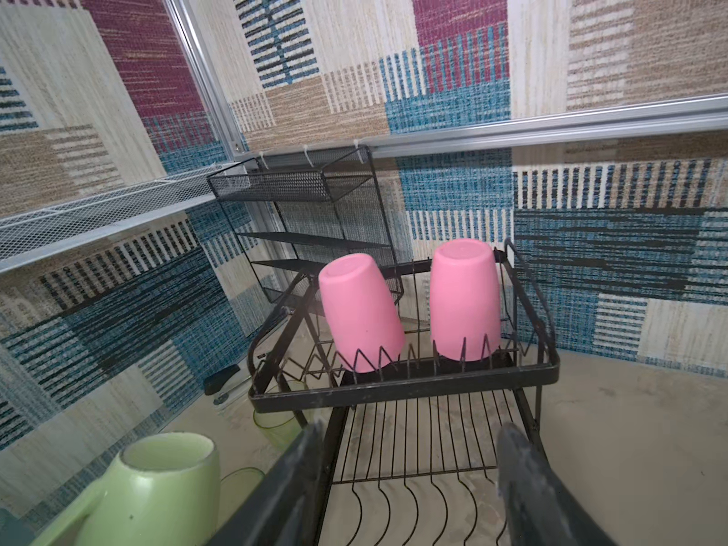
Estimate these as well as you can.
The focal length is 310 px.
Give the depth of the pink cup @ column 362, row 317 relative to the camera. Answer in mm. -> 316 mm
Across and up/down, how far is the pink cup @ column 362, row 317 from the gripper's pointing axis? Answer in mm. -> left by 52 mm, down by 93 mm
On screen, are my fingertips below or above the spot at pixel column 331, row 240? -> below
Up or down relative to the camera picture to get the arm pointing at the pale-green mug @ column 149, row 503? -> down
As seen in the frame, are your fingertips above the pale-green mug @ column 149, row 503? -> yes
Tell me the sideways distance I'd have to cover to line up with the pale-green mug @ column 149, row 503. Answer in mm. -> left by 165 mm
